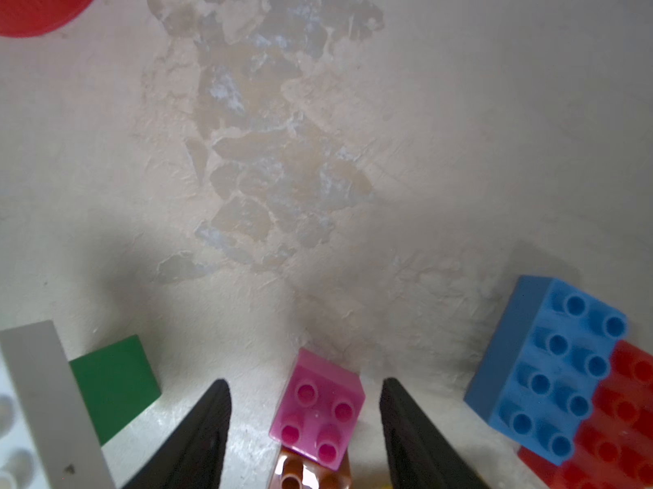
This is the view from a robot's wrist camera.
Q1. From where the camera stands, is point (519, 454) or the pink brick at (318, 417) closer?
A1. That would be the pink brick at (318, 417).

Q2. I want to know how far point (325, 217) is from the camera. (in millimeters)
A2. The camera is 141 millimeters from point (325, 217).

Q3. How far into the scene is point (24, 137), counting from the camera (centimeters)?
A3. Roughly 13.8 centimeters.

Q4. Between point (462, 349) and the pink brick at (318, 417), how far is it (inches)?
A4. Somewhere around 3.0 inches.

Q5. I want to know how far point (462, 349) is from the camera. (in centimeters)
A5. 13.9 centimeters from the camera.

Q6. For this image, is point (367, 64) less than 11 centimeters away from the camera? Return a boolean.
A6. False

